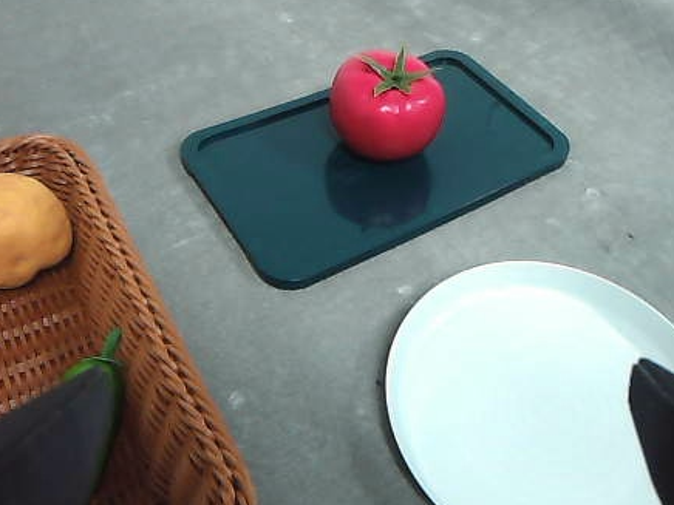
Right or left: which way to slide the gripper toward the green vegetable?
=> left
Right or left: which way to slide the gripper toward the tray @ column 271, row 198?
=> left
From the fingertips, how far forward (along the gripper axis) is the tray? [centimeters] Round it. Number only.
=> 36
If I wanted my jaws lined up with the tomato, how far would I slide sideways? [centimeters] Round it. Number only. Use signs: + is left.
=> -1
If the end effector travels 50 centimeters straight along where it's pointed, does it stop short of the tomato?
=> no
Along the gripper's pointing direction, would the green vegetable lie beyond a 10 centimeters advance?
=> yes
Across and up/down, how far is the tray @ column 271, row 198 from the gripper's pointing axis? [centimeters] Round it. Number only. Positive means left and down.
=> 7, 9
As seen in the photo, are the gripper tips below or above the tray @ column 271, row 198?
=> below
